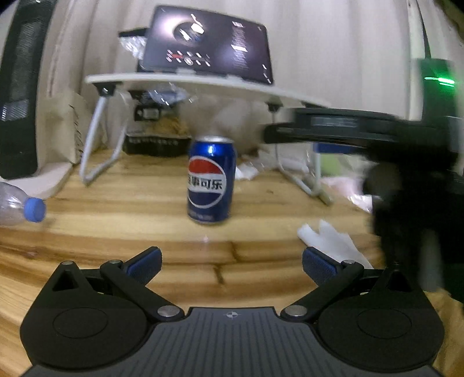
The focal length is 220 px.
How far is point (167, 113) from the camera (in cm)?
60.2
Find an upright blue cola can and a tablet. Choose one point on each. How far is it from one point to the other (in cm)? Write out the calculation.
Upright blue cola can: pixel (211, 181), depth ≈ 27.0 cm
Tablet: pixel (209, 52), depth ≈ 32.4 cm
Gap across the image ≈ 23.9 cm
Depth gap = 32.4 − 27.0 = 5.4 cm
Straight-line distance = √(gap across the image² + depth gap²) = √(23.9² + 5.4²) = 24.5 cm
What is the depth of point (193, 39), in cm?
31.3
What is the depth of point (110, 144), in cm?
66.0
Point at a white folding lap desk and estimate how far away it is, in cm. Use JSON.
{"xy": [202, 84], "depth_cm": 32.1}
